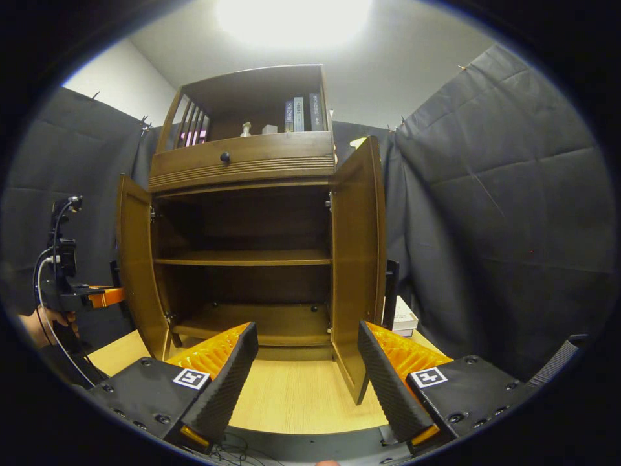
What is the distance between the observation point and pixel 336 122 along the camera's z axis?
257mm

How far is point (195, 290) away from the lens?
0.453ft

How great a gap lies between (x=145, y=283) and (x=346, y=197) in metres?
0.110

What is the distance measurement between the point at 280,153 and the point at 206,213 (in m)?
0.100

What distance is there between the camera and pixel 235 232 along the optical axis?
160 millimetres

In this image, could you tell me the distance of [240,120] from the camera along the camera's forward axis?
0.517 ft

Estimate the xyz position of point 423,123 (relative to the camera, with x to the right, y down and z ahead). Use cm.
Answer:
(13.2, -14.6, 18.4)

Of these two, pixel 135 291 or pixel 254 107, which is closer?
pixel 135 291

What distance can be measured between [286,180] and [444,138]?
175 mm

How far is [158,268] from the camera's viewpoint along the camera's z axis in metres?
0.094

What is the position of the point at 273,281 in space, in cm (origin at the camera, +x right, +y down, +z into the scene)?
(-3.1, 4.7, 16.8)

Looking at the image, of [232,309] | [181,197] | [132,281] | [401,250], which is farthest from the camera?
[401,250]

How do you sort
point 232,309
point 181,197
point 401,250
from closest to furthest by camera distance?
point 181,197, point 232,309, point 401,250

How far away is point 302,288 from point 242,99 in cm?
19.2

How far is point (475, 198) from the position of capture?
0.128 m

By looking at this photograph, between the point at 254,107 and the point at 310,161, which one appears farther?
the point at 254,107

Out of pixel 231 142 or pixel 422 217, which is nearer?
pixel 231 142

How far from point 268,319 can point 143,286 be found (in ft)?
0.293

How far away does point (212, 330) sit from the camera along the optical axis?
105 millimetres

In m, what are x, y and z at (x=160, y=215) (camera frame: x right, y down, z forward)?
(-0.088, -0.012, 0.098)

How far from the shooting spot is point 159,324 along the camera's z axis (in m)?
0.086

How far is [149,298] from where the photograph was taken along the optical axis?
0.271ft

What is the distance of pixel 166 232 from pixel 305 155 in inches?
3.82
